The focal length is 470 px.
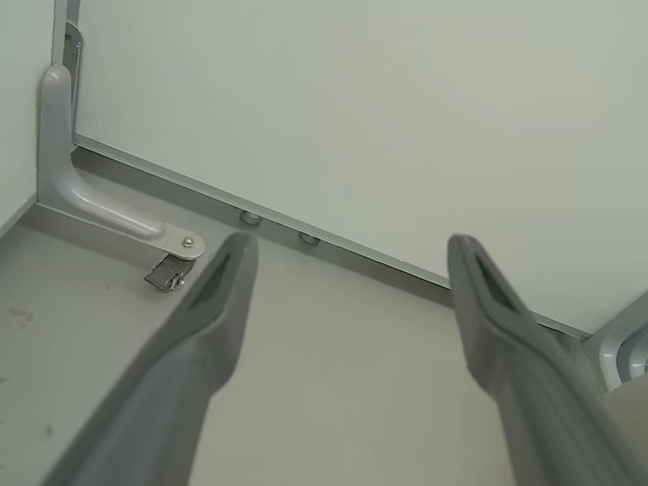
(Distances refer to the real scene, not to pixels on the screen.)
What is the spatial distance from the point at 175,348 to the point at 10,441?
0.52 metres

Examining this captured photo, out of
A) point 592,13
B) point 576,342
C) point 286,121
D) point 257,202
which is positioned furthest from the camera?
point 576,342

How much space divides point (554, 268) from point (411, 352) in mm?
276

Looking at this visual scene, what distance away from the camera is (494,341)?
79 millimetres

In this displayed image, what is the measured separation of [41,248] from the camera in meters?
0.62

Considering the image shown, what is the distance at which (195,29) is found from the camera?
558mm

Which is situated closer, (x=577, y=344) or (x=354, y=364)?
(x=354, y=364)

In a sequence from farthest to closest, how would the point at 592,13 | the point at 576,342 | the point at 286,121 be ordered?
the point at 576,342 → the point at 286,121 → the point at 592,13

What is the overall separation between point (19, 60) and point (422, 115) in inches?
17.69

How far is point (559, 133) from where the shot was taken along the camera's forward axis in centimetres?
60.8

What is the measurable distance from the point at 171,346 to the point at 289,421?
0.56 meters

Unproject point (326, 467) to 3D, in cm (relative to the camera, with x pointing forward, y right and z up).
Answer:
(57.6, 0.4, -27.2)

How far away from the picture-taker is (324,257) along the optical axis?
32.97 inches

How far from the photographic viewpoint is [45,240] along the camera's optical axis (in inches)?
24.98

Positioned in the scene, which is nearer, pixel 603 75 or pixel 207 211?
pixel 603 75

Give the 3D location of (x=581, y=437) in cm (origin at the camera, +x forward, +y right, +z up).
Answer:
(6.1, 3.4, -2.6)

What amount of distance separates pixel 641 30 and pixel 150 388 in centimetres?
65.1

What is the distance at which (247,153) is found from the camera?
66.9 centimetres

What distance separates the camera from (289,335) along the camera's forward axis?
2.265 ft

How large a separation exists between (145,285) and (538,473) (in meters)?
0.65

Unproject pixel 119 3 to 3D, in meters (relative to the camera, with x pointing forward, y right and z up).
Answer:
(0.544, -0.243, 0.285)

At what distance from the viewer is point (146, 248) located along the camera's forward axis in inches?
27.15
